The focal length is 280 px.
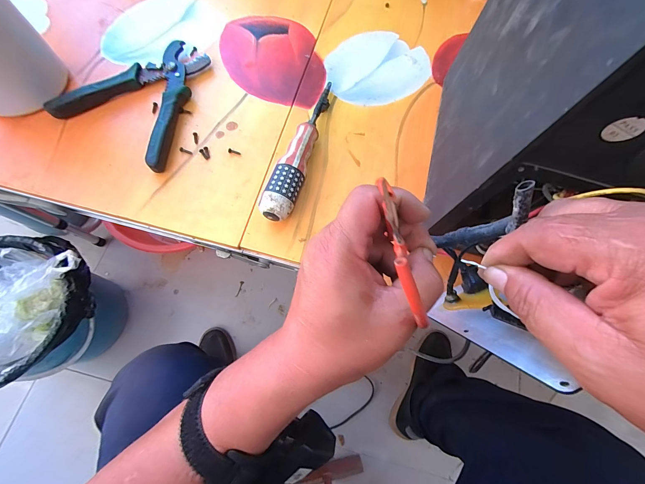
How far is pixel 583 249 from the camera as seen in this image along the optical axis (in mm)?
116

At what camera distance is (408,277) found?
13.8 cm

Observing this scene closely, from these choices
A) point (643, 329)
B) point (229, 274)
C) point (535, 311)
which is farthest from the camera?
point (229, 274)

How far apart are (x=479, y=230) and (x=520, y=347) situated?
2.87 inches

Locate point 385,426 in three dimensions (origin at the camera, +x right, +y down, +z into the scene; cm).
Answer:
(15.8, 46.2, 70.5)

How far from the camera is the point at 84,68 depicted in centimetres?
31.9

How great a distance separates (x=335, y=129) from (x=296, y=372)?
0.869 ft

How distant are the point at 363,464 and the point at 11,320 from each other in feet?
2.626

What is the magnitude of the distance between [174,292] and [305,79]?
0.681 m

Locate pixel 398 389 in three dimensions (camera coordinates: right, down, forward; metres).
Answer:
(0.198, 0.382, 0.732)

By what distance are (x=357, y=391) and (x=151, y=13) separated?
2.740ft

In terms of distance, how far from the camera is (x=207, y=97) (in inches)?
12.73

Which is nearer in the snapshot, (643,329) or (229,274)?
(643,329)

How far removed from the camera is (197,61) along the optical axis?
33.3cm

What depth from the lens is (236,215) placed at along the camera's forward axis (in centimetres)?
28.5

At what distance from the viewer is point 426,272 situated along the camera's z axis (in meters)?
0.165

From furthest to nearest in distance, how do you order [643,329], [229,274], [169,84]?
[229,274] → [169,84] → [643,329]

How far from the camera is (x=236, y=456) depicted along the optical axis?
18.3cm

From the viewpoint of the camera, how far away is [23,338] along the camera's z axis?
0.541m

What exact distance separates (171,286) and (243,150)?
627 millimetres

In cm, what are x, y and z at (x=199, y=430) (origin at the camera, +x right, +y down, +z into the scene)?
(-8.0, 12.3, 18.4)

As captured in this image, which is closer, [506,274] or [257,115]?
[506,274]

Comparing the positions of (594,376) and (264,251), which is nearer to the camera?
(594,376)
